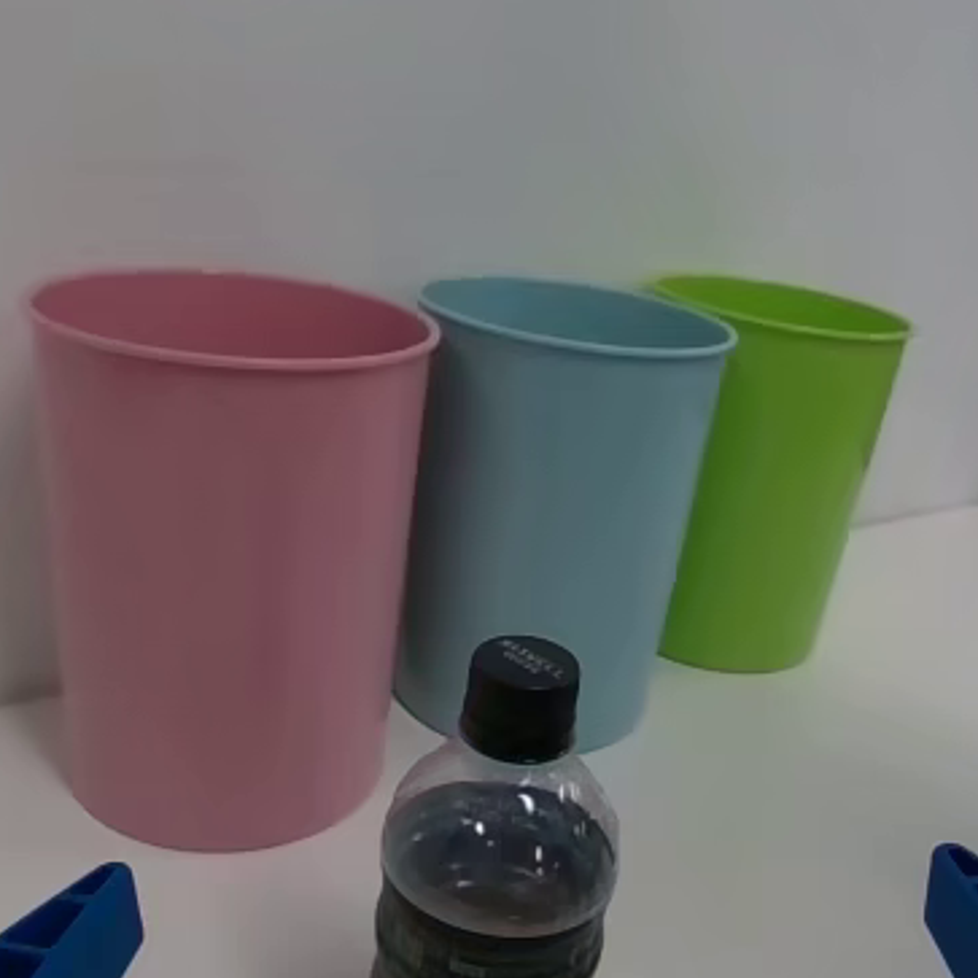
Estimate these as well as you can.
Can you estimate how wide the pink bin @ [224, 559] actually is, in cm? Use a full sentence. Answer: In reality, the pink bin @ [224, 559] is 14.8 cm wide.
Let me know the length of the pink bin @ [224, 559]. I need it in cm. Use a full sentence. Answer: Based on the photo, the length of the pink bin @ [224, 559] is estimated at 26.9 cm.
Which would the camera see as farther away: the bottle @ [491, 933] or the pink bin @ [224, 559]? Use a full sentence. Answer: Seen from the camera, of the bottle @ [491, 933] and the pink bin @ [224, 559] the further one is the pink bin.
